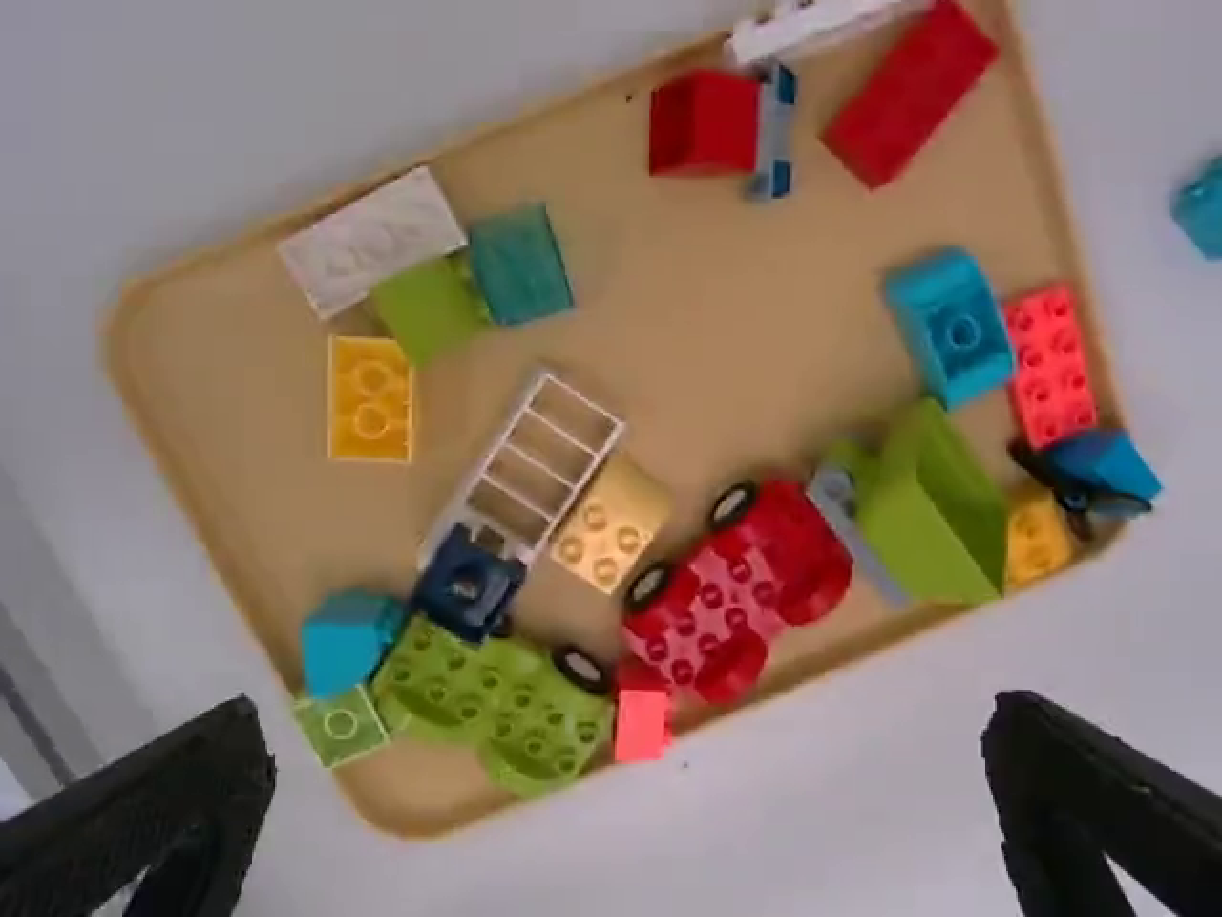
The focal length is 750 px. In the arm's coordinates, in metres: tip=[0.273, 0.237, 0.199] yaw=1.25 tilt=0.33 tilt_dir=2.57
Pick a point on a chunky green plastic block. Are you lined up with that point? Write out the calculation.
Chunky green plastic block: at (930, 511)
Spot straight below the gripper: (585, 477)
Offset right in the picture ≈ 0.125 m
Offset up in the picture ≈ -0.007 m
Picture right, in the arm's axes = (cos(yaw), sin(yaw)) = (cos(1.25), sin(1.25)) = (0.315, 0.949)
Picture up, in the arm's axes = (-sin(yaw), cos(yaw)) = (-0.949, 0.315)
Move = offset right × picture right + offset up × picture up = 0.125 × (0.315, 0.949) + (-0.007) × (-0.949, 0.315) = (0.046, 0.116) m
Target = tip + move = (0.273, 0.237) + (0.046, 0.116) = (0.319, 0.353) m
Length of the move = √(0.046² + 0.116²) = 0.125 m
Lined up (within 0.02 m)? 0.125 ≥ 0.02, so no
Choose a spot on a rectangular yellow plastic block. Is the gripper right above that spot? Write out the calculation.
Rectangular yellow plastic block: at (371, 373)
Spot straight below the gripper: (585, 477)
Offset right in the picture ≈ -0.083 m
Offset up in the picture ≈ 0.044 m
Picture right, in the arm's axes = (cos(yaw), sin(yaw)) = (cos(1.25), sin(1.25)) = (0.315, 0.949)
Picture up, in the arm's axes = (-sin(yaw), cos(yaw)) = (-0.949, 0.315)
Move = offset right × picture right + offset up × picture up = -0.083 × (0.315, 0.949) + 0.044 × (-0.949, 0.315) = (-0.068, -0.065) m
Target = tip + move = (0.273, 0.237) + (-0.068, -0.065) = (0.205, 0.172) m
Length of the move = √((-0.068)² + (-0.065)²) = 0.094 m
Lined up (within 0.02 m)? 0.094 ≥ 0.02, so no
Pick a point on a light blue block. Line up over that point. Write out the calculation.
Light blue block: at (940, 297)
Spot straight below the gripper: (585, 477)
Offset right in the picture ≈ 0.146 m
Offset up in the picture ≈ 0.073 m
Picture right, in the arm's axes = (cos(yaw), sin(yaw)) = (cos(1.25), sin(1.25)) = (0.315, 0.949)
Picture up, in the arm's axes = (-sin(yaw), cos(yaw)) = (-0.949, 0.315)
Move = offset right × picture right + offset up × picture up = 0.146 × (0.315, 0.949) + 0.073 × (-0.949, 0.315) = (-0.023, 0.162) m
Target = tip + move = (0.273, 0.237) + (-0.023, 0.162) = (0.250, 0.399) m
Length of the move = √((-0.023)² + 0.162²) = 0.164 m
Already lined up (within 0.02 m)? 0.164 ≥ 0.02, so no
